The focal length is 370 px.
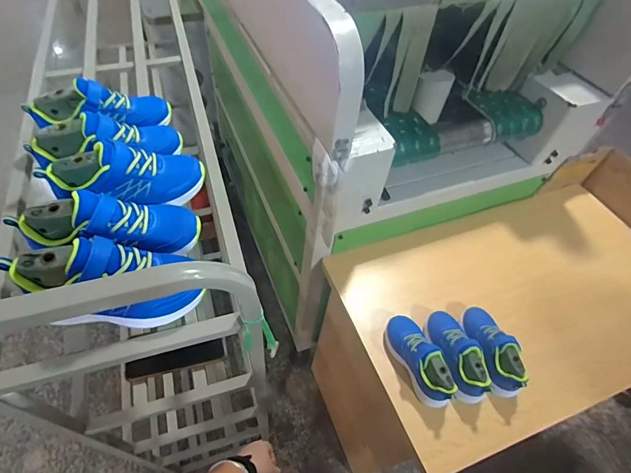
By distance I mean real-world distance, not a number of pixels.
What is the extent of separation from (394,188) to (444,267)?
23.0 cm

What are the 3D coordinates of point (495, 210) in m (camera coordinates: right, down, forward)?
(0.478, -0.070, 1.013)

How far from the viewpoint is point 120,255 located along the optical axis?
0.366 m

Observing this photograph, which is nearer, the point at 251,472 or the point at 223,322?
the point at 223,322

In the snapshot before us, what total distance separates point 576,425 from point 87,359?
167.8 cm

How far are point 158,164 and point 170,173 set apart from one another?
19 millimetres

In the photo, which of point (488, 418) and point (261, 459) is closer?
point (261, 459)

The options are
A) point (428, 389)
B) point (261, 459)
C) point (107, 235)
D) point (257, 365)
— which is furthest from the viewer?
point (428, 389)

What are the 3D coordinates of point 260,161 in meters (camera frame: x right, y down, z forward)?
(-0.165, -0.222, 1.077)

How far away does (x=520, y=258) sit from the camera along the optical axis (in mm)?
927

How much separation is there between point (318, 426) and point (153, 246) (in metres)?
1.137

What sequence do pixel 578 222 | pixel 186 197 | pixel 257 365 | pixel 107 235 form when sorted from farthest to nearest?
pixel 578 222 → pixel 257 365 → pixel 186 197 → pixel 107 235

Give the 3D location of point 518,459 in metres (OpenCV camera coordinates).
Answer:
(0.694, 0.767, 1.309)

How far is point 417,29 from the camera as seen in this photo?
26.55 inches

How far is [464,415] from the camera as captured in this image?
2.241 feet

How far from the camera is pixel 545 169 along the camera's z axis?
0.928 m

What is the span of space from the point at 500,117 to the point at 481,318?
1.456 ft

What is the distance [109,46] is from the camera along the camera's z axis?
1160mm

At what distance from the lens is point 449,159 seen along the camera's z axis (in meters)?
0.941

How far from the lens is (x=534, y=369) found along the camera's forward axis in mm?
744

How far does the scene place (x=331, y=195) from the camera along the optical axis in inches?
26.95

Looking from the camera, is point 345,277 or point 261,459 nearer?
point 261,459

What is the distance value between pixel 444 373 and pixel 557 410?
0.239 m
